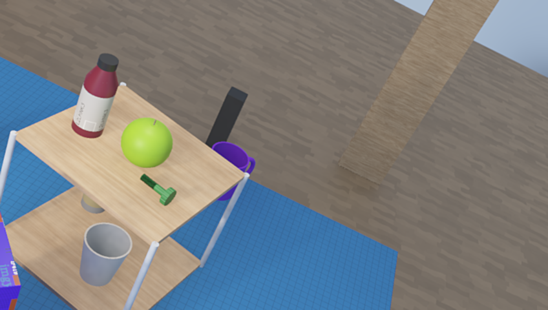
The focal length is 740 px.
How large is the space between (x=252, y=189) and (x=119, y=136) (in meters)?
0.480

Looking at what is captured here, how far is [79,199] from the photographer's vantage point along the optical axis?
1371mm

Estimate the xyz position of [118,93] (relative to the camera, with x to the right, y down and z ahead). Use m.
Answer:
(-0.270, -0.106, 1.278)

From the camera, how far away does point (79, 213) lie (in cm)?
134.6

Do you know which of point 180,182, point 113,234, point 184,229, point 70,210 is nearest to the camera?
point 180,182

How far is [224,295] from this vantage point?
1345mm

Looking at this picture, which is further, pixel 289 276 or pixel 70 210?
pixel 289 276

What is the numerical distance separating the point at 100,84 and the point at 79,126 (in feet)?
0.289

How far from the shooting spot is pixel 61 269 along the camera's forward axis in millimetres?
1233

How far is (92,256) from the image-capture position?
1183mm

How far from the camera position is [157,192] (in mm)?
1107

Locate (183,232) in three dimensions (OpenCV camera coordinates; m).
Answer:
(-0.175, 0.151, 1.427)

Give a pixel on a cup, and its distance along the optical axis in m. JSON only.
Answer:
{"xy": [105, 245], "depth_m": 1.257}

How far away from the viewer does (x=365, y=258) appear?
1.587 m

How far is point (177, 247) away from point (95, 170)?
0.320 meters

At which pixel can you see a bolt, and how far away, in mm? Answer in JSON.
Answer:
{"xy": [159, 190], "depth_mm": 1104}

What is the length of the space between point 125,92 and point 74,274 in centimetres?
32.3

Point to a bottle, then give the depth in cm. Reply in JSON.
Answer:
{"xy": [96, 97], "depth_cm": 111.1}

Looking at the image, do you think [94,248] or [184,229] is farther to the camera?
[184,229]

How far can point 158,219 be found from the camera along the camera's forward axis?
1.082 metres
